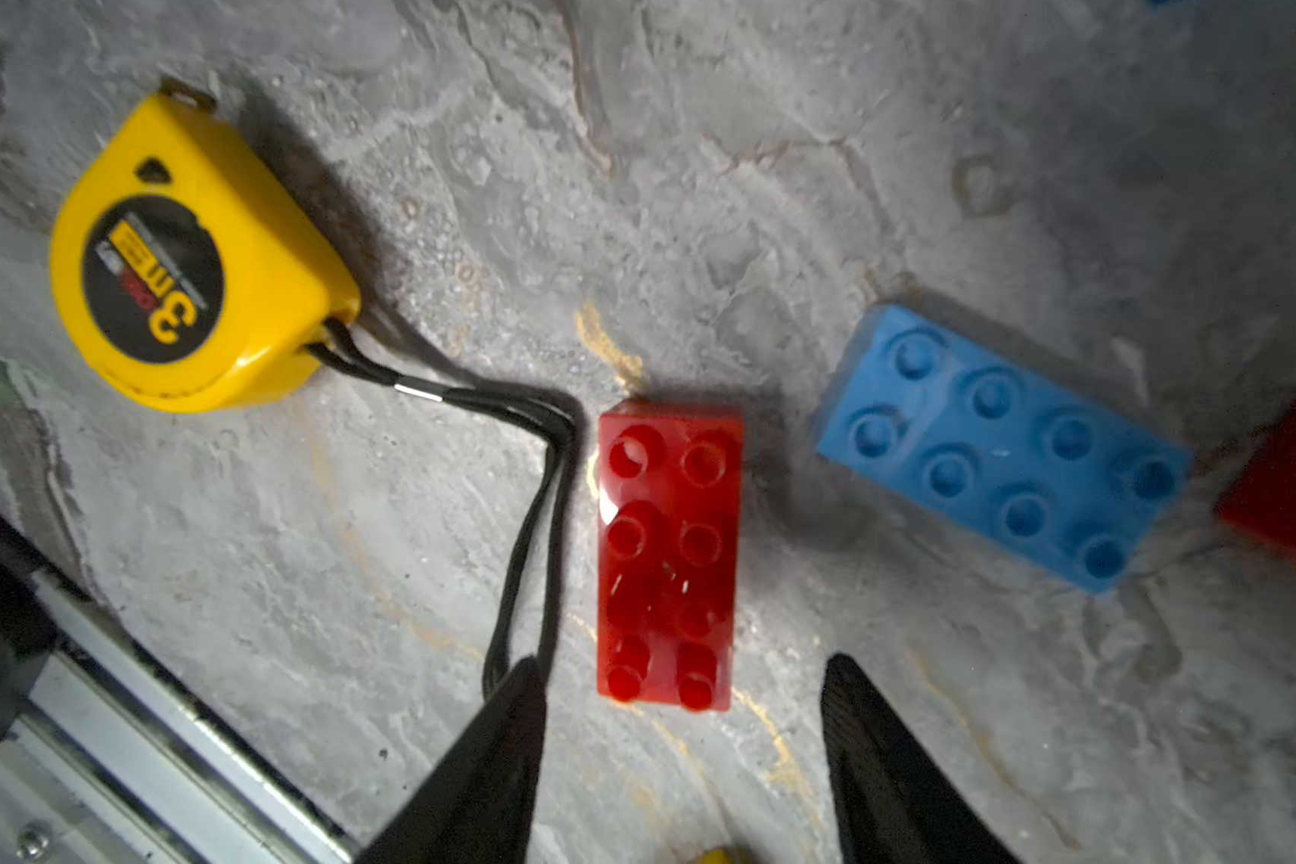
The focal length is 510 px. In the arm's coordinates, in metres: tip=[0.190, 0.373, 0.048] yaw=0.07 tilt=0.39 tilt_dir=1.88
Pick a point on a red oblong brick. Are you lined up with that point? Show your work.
Red oblong brick: pixel (667, 554)
Where the gripper would land: (699, 634)
Offset right in the picture ≈ -0.008 m
Offset up in the picture ≈ 0.017 m
Picture right, in the arm's axes = (cos(yaw), sin(yaw)) = (cos(0.07), sin(0.07)) = (0.998, 0.070)
Picture up, in the arm's axes = (-sin(yaw), cos(yaw)) = (-0.070, 0.998)
Move = offset right × picture right + offset up × picture up = -0.008 × (0.998, 0.070) + 0.017 × (-0.070, 0.998) = (-0.009, 0.016) m
Goal = tip + move = (0.190, 0.373) + (-0.009, 0.016) = (0.181, 0.389) m
Length of the move = √((-0.009)² + 0.016²) = 0.018 m
Lined up (within 0.02 m)? 0.018 < 0.02, so yes
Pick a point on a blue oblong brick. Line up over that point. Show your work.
Blue oblong brick: pixel (996, 442)
Where the gripper would land: (699, 634)
Offset right in the picture ≈ 0.059 m
Offset up in the picture ≈ 0.042 m
Picture right, in the arm's axes = (cos(yaw), sin(yaw)) = (cos(0.07), sin(0.07)) = (0.998, 0.070)
Picture up, in the arm's axes = (-sin(yaw), cos(yaw)) = (-0.070, 0.998)
Move = offset right × picture right + offset up × picture up = 0.059 × (0.998, 0.070) + 0.042 × (-0.070, 0.998) = (0.056, 0.046) m
Goal = tip + move = (0.190, 0.373) + (0.056, 0.046) = (0.246, 0.419) m
Length of the move = √(0.056² + 0.046²) = 0.072 m
Lined up already (within 0.02 m)? 0.072 ≥ 0.02, so no
